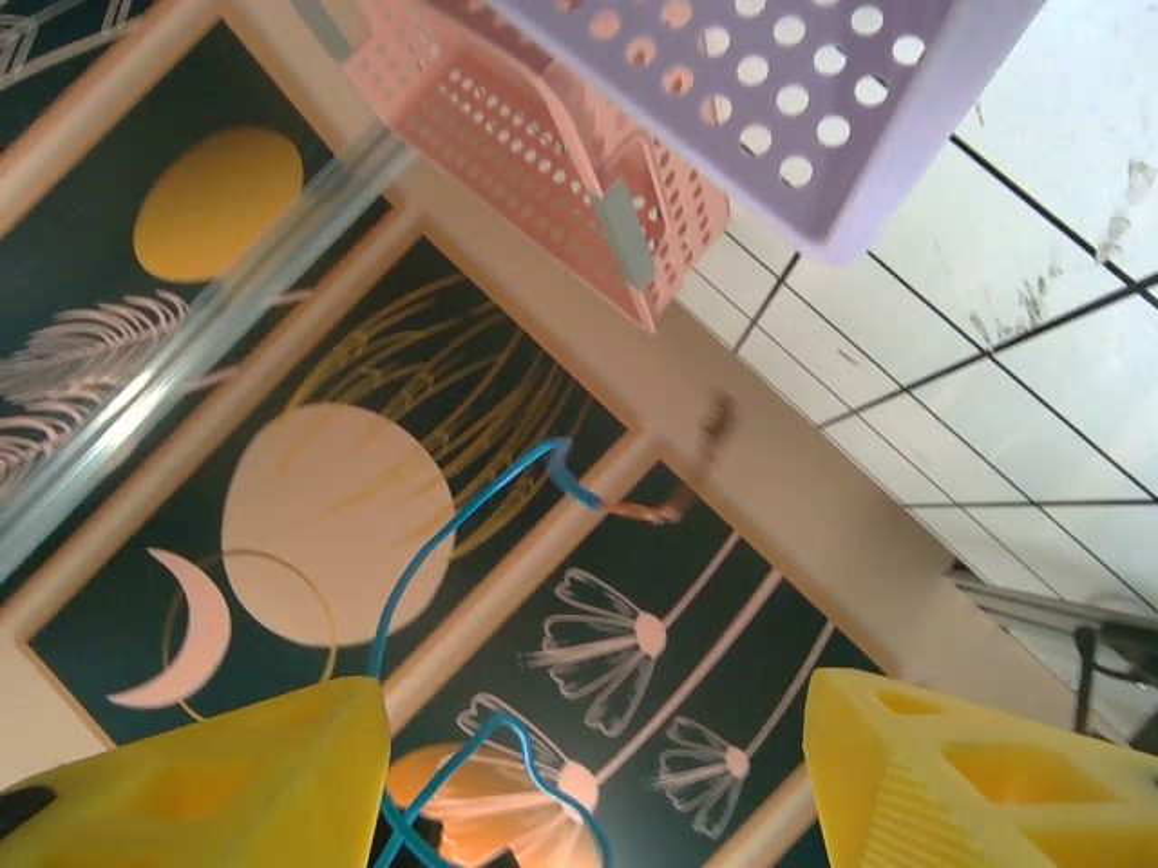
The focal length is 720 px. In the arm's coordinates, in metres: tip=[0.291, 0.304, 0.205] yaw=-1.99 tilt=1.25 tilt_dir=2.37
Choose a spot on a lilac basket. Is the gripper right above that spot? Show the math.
Lilac basket: pixel (815, 107)
Where the gripper would land: right of the picture
Gap right in the picture ≈ -0.046 m
Gap up in the picture ≈ -0.097 m
Picture right, in the arm's axes = (cos(yaw), sin(yaw)) = (cos(-1.99), sin(-1.99)) = (-0.407, -0.913)
Picture up, in the arm's axes = (-sin(yaw), cos(yaw)) = (0.913, -0.407)
Move = gap right × picture right + gap up × picture up = -0.046 × (-0.407, -0.913) + (-0.097) × (0.913, -0.407) = (-0.070, 0.081) m
Target = tip + move = (0.291, 0.304) + (-0.070, 0.081) = (0.221, 0.385) m
Length of the move = √((-0.070)² + 0.081²) = 0.107 m
Lined up (within 0.02 m)? 0.107 ≥ 0.02, so no
